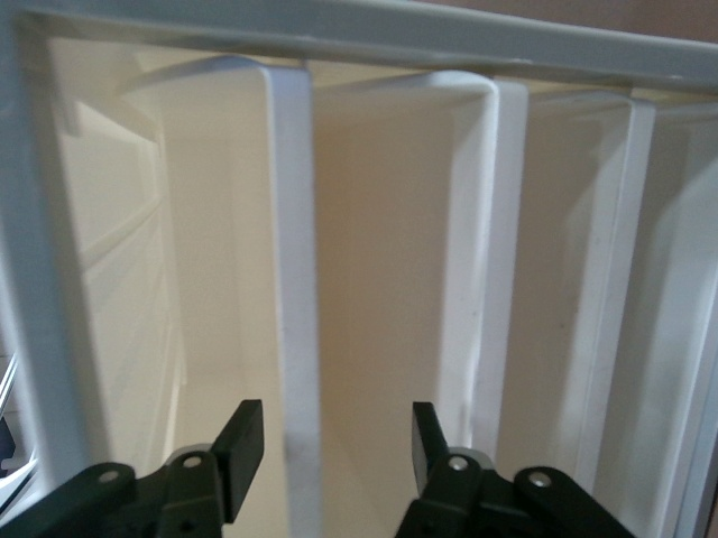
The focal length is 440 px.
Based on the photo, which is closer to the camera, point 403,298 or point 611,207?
point 611,207

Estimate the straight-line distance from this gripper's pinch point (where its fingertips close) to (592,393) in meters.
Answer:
0.116

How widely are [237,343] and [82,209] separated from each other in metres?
0.356

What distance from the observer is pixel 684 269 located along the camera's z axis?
0.216 m

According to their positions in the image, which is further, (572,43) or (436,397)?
(436,397)

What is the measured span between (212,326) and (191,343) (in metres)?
0.028

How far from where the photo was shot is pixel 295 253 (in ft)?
0.406

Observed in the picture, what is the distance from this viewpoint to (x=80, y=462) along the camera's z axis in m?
0.116

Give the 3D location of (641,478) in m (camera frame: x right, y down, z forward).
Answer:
(0.157, 0.116, 0.243)

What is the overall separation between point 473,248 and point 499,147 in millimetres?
34

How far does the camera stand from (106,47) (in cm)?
11.0

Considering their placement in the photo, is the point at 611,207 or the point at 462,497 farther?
the point at 611,207

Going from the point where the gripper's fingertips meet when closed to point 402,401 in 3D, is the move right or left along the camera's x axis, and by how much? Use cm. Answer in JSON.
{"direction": "right", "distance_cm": 3.1}

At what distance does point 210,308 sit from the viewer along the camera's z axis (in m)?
0.454

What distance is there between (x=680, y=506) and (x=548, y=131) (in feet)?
0.693

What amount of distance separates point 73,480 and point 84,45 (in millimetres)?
109

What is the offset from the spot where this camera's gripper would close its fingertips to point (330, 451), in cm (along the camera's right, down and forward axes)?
(-1.6, 8.4, 19.3)

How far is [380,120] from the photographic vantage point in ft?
0.716

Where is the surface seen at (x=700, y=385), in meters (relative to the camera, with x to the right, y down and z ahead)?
(0.168, 0.055, 0.214)

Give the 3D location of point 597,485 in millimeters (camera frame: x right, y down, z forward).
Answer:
(147, 133, 269)

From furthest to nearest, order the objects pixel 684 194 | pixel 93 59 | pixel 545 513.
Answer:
pixel 684 194 > pixel 93 59 > pixel 545 513

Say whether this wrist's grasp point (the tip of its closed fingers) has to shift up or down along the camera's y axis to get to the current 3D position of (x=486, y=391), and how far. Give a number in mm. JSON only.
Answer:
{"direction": "up", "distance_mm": 20}

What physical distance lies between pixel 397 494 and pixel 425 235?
0.530ft

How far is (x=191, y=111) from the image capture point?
0.655 feet

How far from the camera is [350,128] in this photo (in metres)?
0.264

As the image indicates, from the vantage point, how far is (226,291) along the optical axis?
17.83 inches

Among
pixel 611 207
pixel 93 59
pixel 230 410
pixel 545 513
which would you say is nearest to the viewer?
pixel 545 513
